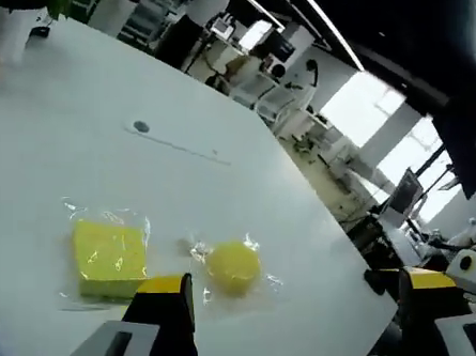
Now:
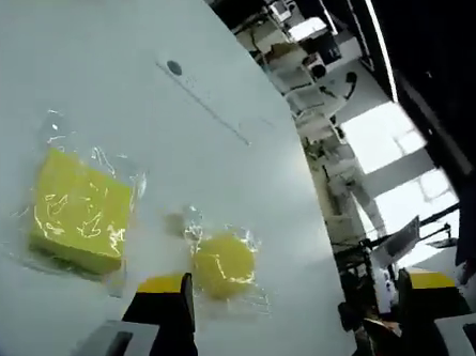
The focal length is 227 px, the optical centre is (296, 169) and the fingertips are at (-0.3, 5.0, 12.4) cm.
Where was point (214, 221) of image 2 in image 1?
[215, 237]
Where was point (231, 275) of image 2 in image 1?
[240, 274]
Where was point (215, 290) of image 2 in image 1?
[227, 289]
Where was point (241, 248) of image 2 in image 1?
[243, 250]
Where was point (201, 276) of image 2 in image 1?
[213, 280]
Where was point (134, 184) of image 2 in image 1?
[141, 226]
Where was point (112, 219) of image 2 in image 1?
[133, 255]
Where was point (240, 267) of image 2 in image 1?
[246, 266]
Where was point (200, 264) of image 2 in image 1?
[211, 271]
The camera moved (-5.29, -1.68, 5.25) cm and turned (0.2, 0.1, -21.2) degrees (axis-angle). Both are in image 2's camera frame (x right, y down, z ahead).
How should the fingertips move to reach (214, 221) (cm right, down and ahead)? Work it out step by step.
Match in image 1: (215, 237)
Lens distortion: too large to triangulate
Depth: about 30.5 cm
Right of the camera: about -11.9 cm
Down from the camera: about 7.5 cm
From the fingertips = (right, down, depth) - fingertips = (-11.9, 7.5, 30.5) - (-0.3, 5.0, 12.4) = (-11.6, 2.5, 18.1) cm
Would closing now pinch that exact spot? no
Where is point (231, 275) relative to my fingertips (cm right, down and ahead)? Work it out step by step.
Match in image 1: (240, 274)
Lens distortion: too large to triangulate
Depth: about 23.5 cm
Right of the camera: about -7.5 cm
Down from the camera: about 12.3 cm
From the fingertips = (right, down, depth) - fingertips = (-7.5, 12.3, 23.5) - (-0.3, 5.0, 12.4) = (-7.2, 7.3, 11.1) cm
Would closing now pinch that exact spot? no
